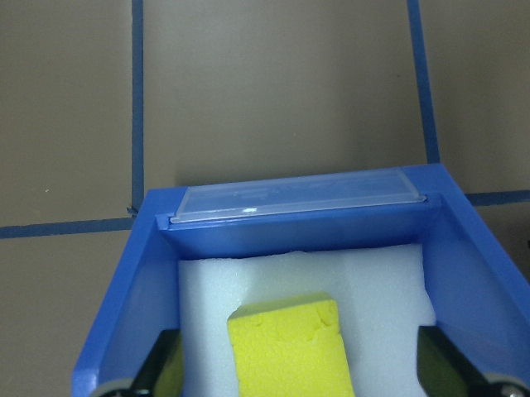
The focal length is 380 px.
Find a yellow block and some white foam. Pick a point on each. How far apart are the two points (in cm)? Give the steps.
Yellow block: pixel (290, 348), depth ~ 19.3 cm
White foam: pixel (373, 282), depth ~ 25.4 cm
Difference across the image ~ 6.2 cm
Depth difference = 25.4 - 19.3 = 6.1 cm
Total distance = sqrt(difference across the image**2 + depth difference**2) = sqrt(6.2**2 + 6.1**2) = 8.7 cm
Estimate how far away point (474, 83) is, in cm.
30.6
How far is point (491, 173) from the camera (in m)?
0.29
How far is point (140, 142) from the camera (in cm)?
31.6
